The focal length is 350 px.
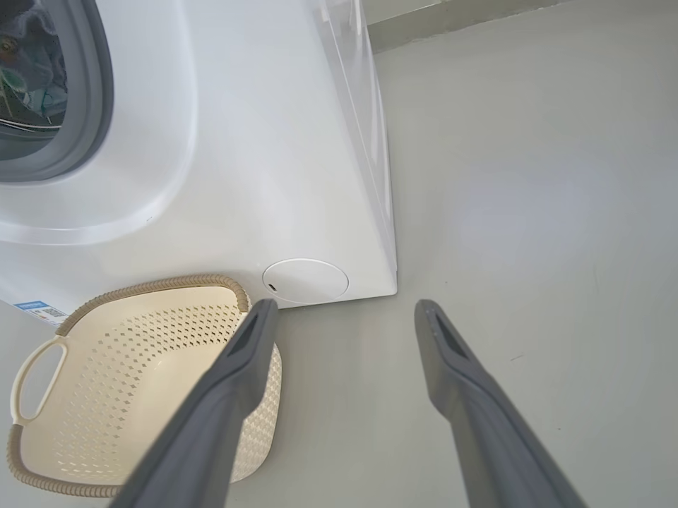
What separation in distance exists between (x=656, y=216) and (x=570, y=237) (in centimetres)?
10.1

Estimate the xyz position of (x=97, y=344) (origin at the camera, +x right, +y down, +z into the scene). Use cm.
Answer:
(-32.7, 12.4, 46.0)

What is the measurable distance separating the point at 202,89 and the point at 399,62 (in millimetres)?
713

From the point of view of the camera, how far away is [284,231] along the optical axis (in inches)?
13.85

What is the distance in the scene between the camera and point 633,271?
1.264 ft

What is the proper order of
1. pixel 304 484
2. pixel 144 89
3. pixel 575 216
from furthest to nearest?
1. pixel 575 216
2. pixel 304 484
3. pixel 144 89

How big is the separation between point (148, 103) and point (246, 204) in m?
0.111

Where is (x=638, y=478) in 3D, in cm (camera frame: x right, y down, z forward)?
(25.5, 19.1, 28.2)

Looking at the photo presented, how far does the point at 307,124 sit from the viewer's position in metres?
0.255

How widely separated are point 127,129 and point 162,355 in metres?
0.365

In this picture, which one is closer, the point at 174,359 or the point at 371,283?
the point at 371,283

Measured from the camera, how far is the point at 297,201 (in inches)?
12.54

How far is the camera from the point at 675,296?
1.166ft

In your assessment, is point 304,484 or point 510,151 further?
point 510,151

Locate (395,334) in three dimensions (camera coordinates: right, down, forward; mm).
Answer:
(72, 101, 431)

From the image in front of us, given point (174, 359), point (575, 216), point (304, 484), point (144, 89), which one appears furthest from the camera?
point (174, 359)

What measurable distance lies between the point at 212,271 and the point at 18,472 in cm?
27.7

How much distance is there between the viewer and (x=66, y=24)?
214 millimetres

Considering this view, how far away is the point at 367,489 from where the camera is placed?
34.4 centimetres

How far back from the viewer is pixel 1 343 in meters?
0.663

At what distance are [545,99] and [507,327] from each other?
1.441 ft

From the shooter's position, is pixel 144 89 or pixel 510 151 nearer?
pixel 144 89

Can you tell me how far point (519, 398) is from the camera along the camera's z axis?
0.348 m
